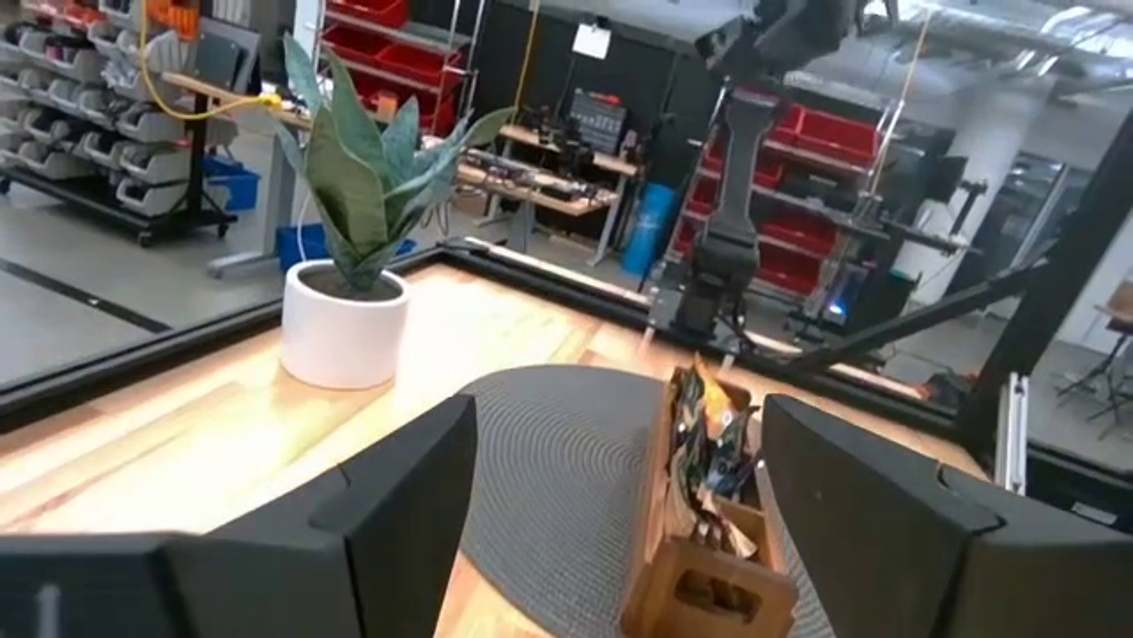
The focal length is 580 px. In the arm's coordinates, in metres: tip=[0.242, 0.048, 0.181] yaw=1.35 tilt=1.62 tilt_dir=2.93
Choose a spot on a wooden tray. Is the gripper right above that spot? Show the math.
Wooden tray: pixel (659, 610)
Spot straight below the gripper: below the picture
Gap right in the picture ≈ 0.082 m
Gap up in the picture ≈ 0.134 m
Picture right, in the arm's axes = (cos(yaw), sin(yaw)) = (cos(1.35), sin(1.35)) = (0.219, 0.976)
Picture up, in the arm's axes = (-sin(yaw), cos(yaw)) = (-0.976, 0.219)
Move = gap right × picture right + gap up × picture up = 0.082 × (0.219, 0.976) + 0.134 × (-0.976, 0.219) = (-0.113, 0.109) m
Goal = tip + move = (0.242, 0.048) + (-0.113, 0.109) = (0.129, 0.157) m
Length of the move = √((-0.113)² + 0.109²) = 0.157 m
Lined up (within 0.02 m)? 0.157 ≥ 0.02, so no
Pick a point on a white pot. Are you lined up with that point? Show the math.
White pot: pixel (344, 334)
Spot straight below the gripper: below the picture
Gap right in the picture ≈ -0.150 m
Gap up in the picture ≈ 0.310 m
Picture right, in the arm's axes = (cos(yaw), sin(yaw)) = (cos(1.35), sin(1.35)) = (0.219, 0.976)
Picture up, in the arm's axes = (-sin(yaw), cos(yaw)) = (-0.976, 0.219)
Move = gap right × picture right + gap up × picture up = -0.150 × (0.219, 0.976) + 0.310 × (-0.976, 0.219) = (-0.335, -0.079) m
Goal = tip + move = (0.242, 0.048) + (-0.335, -0.079) = (-0.093, -0.031) m
Length of the move = √((-0.335)² + (-0.079)²) = 0.344 m
Lined up (within 0.02 m)? 0.344 ≥ 0.02, so no
